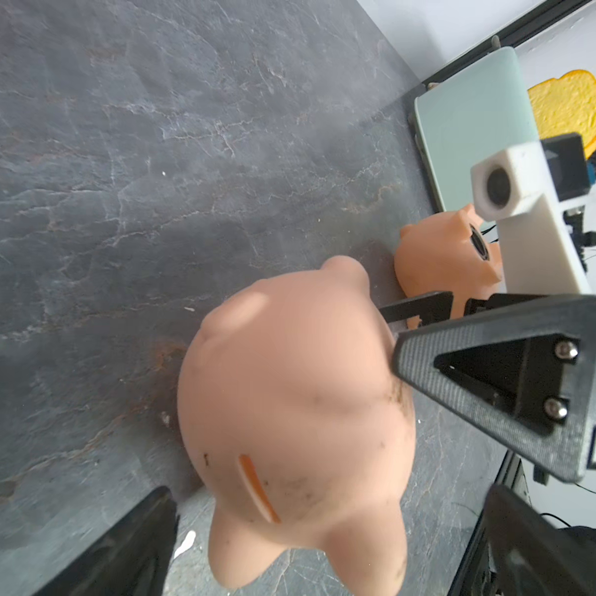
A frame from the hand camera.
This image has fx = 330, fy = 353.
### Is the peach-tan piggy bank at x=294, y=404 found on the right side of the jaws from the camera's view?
No.

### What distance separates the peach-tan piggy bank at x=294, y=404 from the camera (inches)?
4.4 inches.

